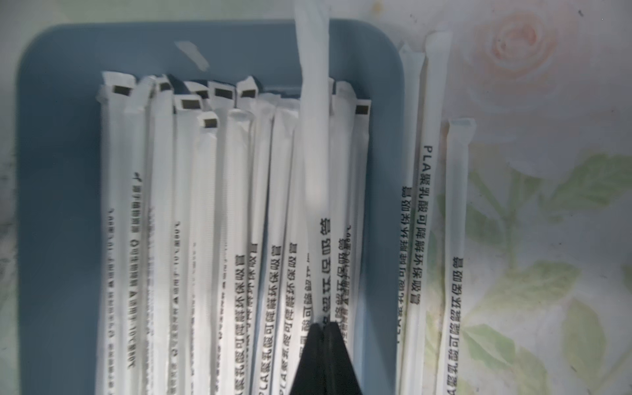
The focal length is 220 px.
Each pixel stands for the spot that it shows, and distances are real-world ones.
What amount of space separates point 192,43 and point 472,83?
16.4 cm

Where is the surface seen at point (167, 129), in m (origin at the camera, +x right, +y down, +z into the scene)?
(-0.093, -0.042, 0.138)

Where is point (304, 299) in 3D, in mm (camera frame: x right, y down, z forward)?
(-7, 55, 134)

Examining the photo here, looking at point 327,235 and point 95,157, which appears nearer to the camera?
point 327,235

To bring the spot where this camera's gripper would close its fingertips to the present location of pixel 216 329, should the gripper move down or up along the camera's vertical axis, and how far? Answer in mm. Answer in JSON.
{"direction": "down", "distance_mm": 23}

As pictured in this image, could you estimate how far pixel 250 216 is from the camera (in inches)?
5.46

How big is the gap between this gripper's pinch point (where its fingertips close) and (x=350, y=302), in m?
0.047

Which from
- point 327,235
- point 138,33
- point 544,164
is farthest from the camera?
point 544,164

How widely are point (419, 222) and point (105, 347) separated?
215 mm

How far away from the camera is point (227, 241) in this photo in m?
0.136

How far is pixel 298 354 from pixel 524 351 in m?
0.141

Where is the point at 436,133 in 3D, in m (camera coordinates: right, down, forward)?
(0.075, -0.040, 0.138)

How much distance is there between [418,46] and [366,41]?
0.047 m

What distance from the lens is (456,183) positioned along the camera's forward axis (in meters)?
0.138

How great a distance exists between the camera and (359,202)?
0.447ft

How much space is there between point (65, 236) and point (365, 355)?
7.36 inches

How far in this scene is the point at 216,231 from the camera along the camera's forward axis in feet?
0.452

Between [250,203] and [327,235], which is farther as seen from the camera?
[250,203]

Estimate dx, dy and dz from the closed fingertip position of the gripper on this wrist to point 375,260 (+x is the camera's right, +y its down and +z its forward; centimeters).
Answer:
(3.4, -1.9, 3.6)

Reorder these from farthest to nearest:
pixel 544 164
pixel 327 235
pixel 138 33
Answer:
pixel 544 164
pixel 138 33
pixel 327 235

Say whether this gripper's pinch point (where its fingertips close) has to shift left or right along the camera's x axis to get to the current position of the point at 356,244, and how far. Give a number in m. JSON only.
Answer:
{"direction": "right", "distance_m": 0.024}

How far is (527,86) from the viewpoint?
13.6 centimetres

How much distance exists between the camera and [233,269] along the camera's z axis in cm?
13.5

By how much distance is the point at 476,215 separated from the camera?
5.42 inches

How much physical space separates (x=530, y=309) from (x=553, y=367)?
3.6cm

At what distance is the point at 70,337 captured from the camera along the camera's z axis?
0.129 meters
